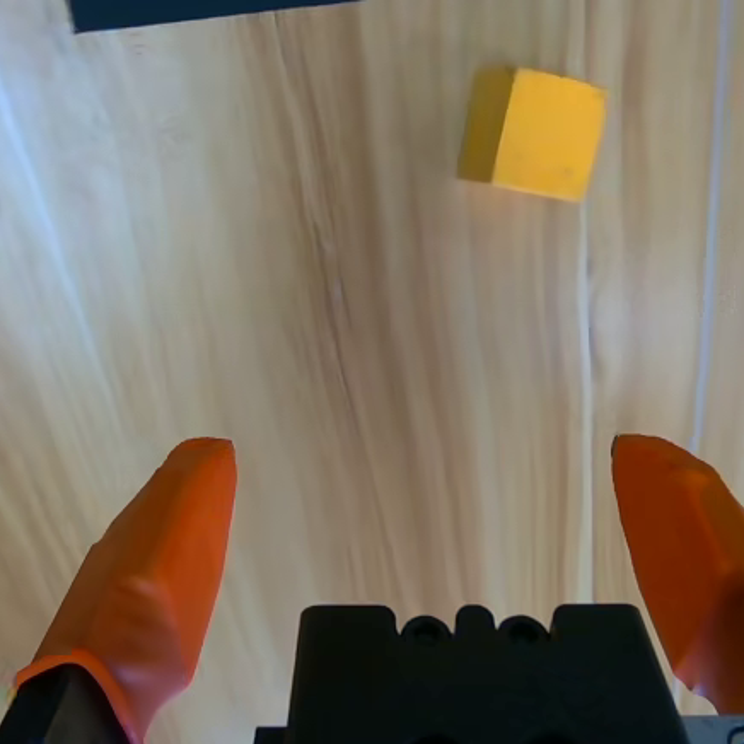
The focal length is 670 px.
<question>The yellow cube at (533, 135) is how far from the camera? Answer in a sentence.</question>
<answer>I'd estimate 240 mm.</answer>
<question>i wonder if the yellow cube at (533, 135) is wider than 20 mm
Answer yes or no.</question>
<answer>Yes</answer>
